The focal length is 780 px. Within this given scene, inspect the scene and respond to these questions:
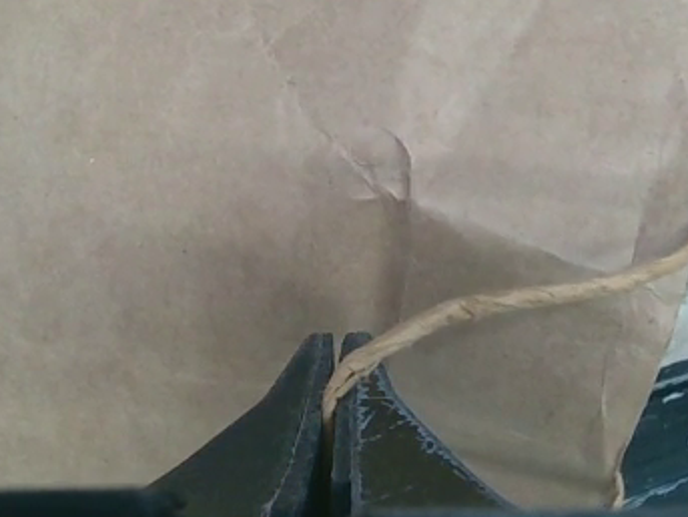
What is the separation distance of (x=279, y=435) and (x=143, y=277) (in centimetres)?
11.1

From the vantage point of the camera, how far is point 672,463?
52.0cm

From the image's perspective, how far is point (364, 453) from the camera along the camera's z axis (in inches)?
3.48

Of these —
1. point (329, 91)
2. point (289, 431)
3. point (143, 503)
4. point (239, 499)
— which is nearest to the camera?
point (143, 503)

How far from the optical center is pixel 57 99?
198mm

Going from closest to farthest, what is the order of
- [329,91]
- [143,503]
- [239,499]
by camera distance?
[143,503] → [239,499] → [329,91]

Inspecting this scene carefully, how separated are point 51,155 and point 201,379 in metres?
0.07

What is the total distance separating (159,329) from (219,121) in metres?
0.05

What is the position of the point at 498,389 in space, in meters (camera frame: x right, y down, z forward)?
(0.028, 0.024, 0.142)

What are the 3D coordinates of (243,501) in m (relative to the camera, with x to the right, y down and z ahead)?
(-0.009, 0.023, 0.075)

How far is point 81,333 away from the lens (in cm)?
20.0

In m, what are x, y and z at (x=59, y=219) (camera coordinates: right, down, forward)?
(-0.071, -0.010, 0.198)

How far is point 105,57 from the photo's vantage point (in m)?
0.20

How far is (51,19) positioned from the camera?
19.9 centimetres

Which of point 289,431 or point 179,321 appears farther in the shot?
point 179,321

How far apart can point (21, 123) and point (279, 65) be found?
0.07 meters

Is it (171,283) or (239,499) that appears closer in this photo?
(239,499)

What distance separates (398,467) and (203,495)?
0.81 inches

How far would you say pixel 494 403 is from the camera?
0.468 ft

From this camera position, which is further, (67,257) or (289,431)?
(67,257)

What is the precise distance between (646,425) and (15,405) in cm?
42.4

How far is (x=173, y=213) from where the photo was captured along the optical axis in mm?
195

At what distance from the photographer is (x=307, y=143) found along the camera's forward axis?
18.6cm
